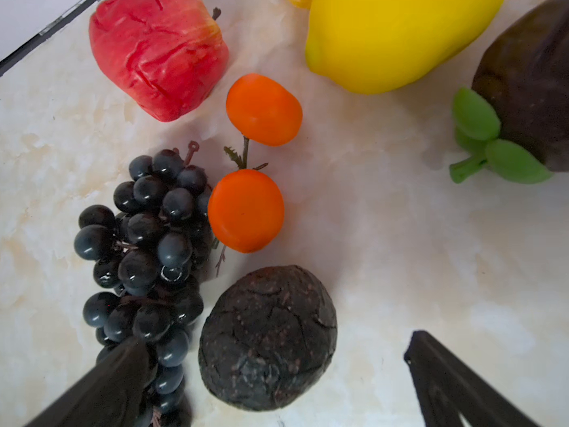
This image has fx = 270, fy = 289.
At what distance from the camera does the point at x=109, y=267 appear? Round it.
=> 6 inches
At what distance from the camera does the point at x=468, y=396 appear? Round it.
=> 3 inches
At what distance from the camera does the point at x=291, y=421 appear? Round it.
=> 6 inches
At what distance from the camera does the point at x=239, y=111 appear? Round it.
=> 5 inches
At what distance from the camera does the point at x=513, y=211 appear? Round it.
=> 5 inches
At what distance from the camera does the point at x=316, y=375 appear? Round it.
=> 5 inches
